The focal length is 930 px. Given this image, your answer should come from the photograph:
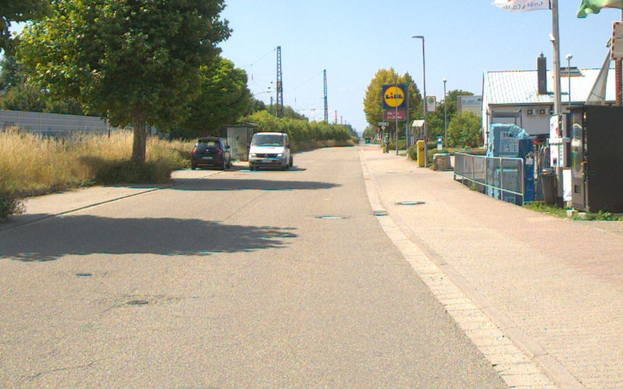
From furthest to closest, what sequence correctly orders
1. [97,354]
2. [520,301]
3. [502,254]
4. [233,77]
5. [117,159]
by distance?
[233,77]
[117,159]
[502,254]
[520,301]
[97,354]

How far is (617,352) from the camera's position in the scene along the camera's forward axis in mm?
6659

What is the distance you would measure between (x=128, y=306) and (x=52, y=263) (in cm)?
352

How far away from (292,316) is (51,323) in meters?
2.06

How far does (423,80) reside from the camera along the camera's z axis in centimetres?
4685

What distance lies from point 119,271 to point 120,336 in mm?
3937

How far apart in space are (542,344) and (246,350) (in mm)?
2241

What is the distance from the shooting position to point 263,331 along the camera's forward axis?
7.67 metres

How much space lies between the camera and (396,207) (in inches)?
871

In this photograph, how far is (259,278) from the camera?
1092 centimetres

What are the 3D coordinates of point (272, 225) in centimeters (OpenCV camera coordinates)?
(-74, 56, 1777)

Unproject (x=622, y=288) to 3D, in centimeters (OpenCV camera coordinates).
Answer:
(314, 91, 934)

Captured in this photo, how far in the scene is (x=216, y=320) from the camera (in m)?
8.22

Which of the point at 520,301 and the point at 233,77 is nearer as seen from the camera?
the point at 520,301

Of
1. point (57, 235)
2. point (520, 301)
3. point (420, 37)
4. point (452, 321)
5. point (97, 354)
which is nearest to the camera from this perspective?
point (97, 354)

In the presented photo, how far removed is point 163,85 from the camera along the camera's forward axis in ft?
107

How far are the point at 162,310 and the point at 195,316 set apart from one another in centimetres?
62

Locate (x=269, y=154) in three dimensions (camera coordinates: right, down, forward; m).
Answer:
(-2.12, -1.93, 46.96)

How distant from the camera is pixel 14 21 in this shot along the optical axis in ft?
54.6

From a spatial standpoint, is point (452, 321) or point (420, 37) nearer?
point (452, 321)

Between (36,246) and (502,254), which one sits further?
(36,246)

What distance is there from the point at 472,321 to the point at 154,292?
3.46 m

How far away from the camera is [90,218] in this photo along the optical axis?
19.0 m
